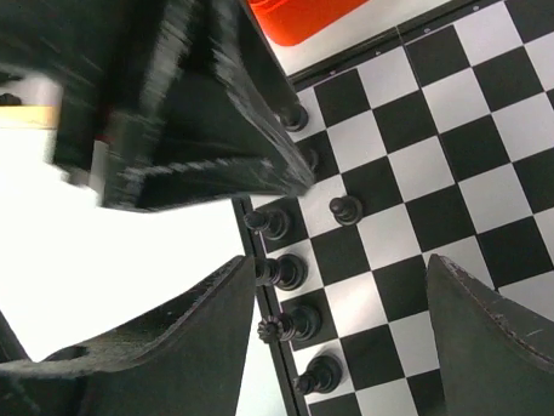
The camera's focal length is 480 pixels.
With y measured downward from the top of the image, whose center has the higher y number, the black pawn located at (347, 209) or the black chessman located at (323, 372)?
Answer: The black chessman
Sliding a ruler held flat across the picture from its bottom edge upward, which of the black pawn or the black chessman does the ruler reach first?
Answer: The black chessman
